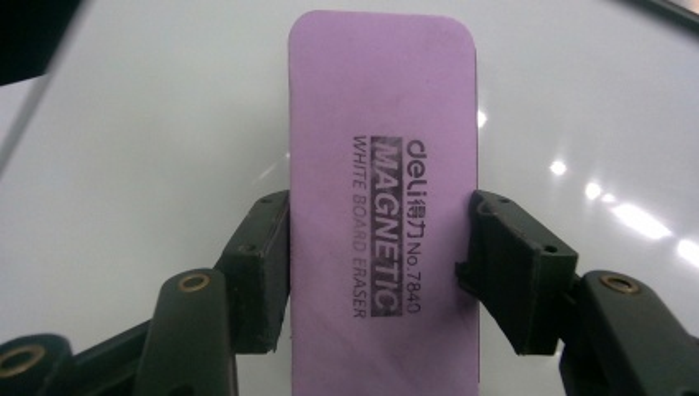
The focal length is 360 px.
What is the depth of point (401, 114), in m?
0.087
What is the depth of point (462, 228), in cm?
8.9
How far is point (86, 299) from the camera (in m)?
0.255
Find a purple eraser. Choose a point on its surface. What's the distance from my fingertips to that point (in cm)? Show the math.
Where the fingertips would meet: pixel (377, 218), depth: about 11.2 cm
Purple eraser: pixel (381, 66), depth: about 8.6 cm
Forward = object depth - fingertip depth = 8.6 - 11.2 = -2.6 cm
Right of the fingertips: about -0.1 cm
Down from the fingertips: about -3.8 cm
Distance = sqrt(forward^2 + right^2 + down^2) = sqrt((-2.6)^2 + (-0.1)^2 + (-3.8)^2) = 4.6 cm
